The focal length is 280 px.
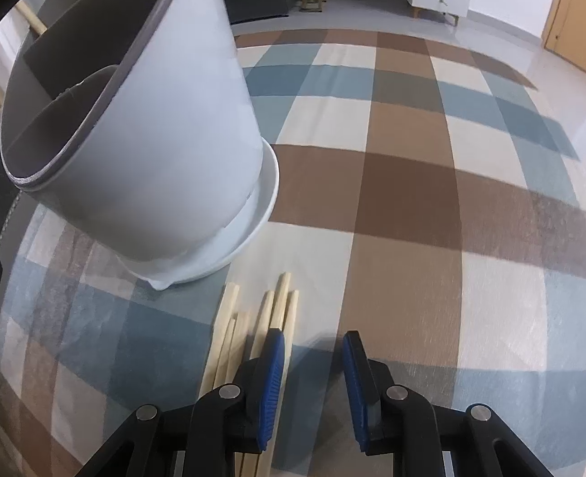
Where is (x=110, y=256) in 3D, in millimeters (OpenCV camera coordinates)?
(-132, 10, 170)

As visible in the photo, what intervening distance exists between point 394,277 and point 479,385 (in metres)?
0.074

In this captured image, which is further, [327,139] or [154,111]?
[327,139]

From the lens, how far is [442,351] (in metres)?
0.114

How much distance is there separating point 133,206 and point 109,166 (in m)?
0.022

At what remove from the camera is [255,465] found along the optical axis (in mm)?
100

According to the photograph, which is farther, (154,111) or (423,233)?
(423,233)

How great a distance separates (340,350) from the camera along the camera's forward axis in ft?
0.403

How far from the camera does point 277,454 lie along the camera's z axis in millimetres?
102

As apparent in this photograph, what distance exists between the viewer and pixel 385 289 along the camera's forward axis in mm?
133

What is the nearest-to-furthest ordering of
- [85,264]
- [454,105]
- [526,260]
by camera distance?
[526,260] < [85,264] < [454,105]

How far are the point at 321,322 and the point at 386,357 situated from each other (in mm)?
37

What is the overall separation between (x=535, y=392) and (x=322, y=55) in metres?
0.343

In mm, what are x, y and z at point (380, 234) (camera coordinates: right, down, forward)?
(47, -2, 148)

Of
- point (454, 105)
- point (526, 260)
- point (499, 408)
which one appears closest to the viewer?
point (499, 408)

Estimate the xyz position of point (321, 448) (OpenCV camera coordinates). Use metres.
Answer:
(0.011, 0.096, 0.102)

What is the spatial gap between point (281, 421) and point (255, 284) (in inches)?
2.81

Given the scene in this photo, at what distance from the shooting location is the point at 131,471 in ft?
0.125

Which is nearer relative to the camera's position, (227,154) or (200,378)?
(227,154)

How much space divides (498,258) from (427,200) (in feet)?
0.184

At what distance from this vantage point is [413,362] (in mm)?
114

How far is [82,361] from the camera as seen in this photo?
0.447 feet

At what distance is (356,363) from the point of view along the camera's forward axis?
86 millimetres
